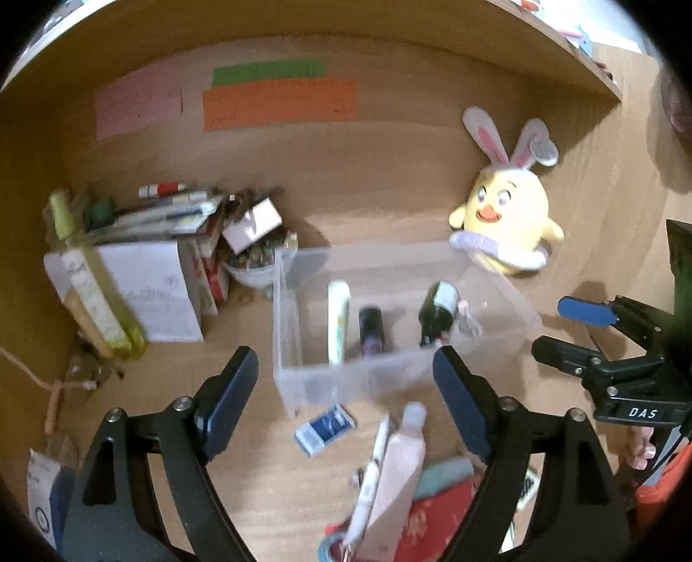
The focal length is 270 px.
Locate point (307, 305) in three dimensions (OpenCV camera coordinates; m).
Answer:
(-0.049, 0.033, 0.335)

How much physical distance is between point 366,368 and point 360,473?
0.10 meters

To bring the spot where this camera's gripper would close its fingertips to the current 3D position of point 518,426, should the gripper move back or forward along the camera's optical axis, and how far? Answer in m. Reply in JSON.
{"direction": "back", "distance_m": 0.074}

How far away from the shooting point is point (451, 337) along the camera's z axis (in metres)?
0.27

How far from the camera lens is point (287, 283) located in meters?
0.32

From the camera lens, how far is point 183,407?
66 millimetres

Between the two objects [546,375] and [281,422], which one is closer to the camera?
[281,422]

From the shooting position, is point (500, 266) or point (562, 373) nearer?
point (562, 373)

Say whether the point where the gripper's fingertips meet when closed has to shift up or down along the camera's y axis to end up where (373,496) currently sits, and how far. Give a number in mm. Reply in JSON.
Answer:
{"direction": "down", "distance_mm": 121}

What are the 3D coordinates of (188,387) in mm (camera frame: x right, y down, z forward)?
(-167, 114, 230)

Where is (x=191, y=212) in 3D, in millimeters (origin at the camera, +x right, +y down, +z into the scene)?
(-167, -72, 247)

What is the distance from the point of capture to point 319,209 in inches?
15.55

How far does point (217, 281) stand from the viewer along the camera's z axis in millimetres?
299

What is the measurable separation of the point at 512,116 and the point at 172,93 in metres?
0.55

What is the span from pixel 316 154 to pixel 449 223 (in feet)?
0.90

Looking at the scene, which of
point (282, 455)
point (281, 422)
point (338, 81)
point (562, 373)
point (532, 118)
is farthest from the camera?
point (532, 118)

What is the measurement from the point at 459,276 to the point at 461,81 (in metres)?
0.32

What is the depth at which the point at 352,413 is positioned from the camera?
22.4cm

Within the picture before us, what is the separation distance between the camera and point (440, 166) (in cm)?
39.7

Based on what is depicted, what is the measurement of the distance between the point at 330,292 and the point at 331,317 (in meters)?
0.02

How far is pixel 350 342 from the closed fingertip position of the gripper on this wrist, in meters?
0.17

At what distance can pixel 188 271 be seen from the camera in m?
0.25

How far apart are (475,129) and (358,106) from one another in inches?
7.71

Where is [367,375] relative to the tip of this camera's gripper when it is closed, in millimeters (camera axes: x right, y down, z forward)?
(18, 40, 67)

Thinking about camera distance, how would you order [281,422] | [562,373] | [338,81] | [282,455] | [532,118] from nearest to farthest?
[282,455] → [281,422] → [562,373] → [338,81] → [532,118]

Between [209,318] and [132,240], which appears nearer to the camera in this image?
[132,240]

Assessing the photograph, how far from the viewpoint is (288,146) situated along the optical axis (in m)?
0.33
